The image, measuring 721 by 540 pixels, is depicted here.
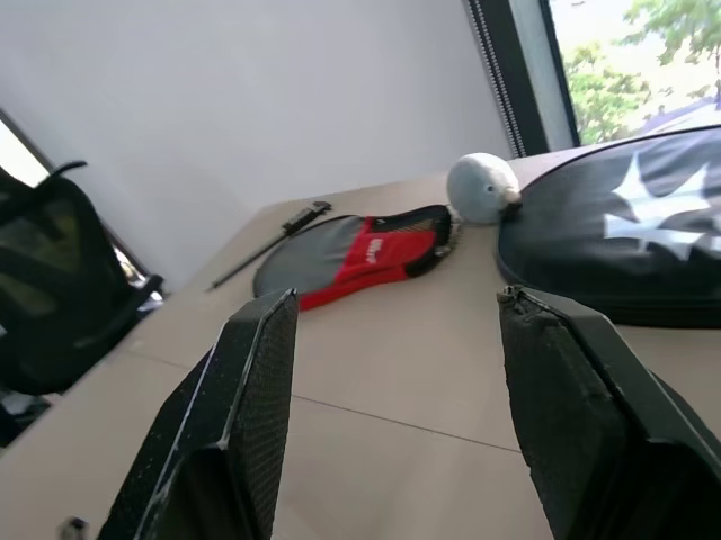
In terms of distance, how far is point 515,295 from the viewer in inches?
3.71

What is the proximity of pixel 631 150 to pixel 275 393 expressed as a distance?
17.00 inches

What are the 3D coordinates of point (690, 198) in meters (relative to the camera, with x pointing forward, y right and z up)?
(0.306, 0.233, 0.049)

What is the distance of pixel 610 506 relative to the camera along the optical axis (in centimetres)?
6.2

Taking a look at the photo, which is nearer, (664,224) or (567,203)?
(664,224)

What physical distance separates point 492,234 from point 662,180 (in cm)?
14.1

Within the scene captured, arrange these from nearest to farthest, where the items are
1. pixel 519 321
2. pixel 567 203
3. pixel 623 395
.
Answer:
1. pixel 623 395
2. pixel 519 321
3. pixel 567 203

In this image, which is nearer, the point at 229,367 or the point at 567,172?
the point at 229,367

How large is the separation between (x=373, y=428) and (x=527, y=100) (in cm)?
68.7

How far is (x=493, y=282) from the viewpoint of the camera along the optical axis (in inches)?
14.20

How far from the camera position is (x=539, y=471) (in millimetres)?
78

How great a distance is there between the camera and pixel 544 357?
7.5cm

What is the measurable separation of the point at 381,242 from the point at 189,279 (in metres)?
0.395

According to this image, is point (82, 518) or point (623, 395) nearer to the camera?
point (623, 395)

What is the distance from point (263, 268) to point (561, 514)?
0.556 metres

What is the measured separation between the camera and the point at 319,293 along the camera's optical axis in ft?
1.588

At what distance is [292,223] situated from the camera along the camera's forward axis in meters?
0.700

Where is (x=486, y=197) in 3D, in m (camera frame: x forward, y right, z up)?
(0.447, 0.131, 0.072)

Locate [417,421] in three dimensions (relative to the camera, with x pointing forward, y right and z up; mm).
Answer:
(284, 40, -98)

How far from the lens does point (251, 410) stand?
65mm

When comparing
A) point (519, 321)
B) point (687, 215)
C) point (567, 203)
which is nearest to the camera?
point (519, 321)

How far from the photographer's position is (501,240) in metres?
0.409

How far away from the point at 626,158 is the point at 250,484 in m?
0.434
